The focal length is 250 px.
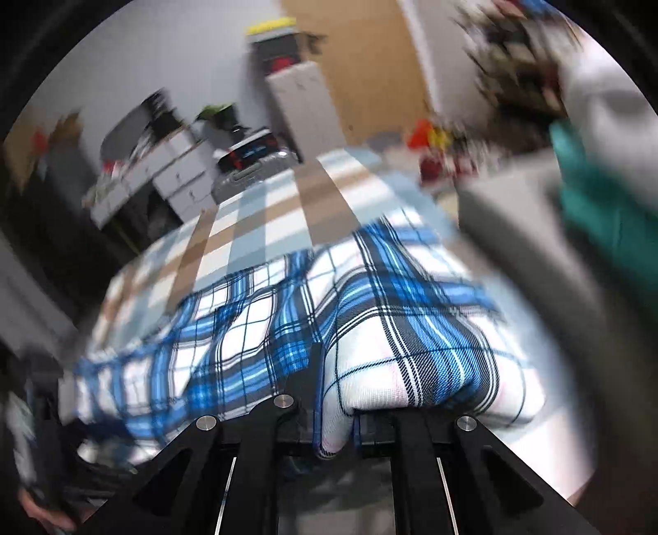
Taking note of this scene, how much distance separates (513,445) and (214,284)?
348 mm

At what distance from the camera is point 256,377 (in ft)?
0.50

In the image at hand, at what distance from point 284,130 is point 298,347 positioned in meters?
1.49

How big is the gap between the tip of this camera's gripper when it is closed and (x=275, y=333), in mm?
59

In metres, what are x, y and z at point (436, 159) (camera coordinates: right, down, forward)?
(0.427, -0.524, 0.925)

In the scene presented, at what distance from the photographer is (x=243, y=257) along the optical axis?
0.34m

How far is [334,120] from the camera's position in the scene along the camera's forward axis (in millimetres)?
1154

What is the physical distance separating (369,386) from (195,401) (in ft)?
0.48

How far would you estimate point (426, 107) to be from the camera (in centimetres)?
160.2

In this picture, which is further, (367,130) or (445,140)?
(367,130)

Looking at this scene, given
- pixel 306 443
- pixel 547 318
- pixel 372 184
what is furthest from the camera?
pixel 372 184

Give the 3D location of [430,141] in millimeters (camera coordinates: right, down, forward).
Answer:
(566, -856, 1280)

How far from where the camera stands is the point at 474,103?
1180mm

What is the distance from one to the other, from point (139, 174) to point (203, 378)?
4.939ft

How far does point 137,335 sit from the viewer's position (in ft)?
1.01

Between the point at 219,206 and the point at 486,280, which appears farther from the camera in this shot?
the point at 219,206

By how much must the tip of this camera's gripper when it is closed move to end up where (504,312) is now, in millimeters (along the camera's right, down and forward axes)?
(131, -14, 37)

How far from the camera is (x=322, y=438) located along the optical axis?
73 mm

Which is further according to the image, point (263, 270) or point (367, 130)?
point (367, 130)

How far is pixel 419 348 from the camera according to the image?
8.9 cm

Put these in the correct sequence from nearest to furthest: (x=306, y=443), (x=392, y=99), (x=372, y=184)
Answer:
(x=306, y=443) < (x=372, y=184) < (x=392, y=99)

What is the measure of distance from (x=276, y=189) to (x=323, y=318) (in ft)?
1.28

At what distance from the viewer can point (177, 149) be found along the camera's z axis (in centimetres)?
105.0

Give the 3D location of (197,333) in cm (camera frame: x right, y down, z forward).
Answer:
(-13.6, 4.8, 21.8)

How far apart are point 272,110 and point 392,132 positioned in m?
0.93

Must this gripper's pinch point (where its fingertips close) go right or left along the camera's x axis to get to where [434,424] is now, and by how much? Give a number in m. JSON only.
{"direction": "right", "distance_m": 0.031}

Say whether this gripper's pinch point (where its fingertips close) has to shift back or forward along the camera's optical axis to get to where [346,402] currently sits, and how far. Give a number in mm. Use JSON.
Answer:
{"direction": "back", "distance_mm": 49}
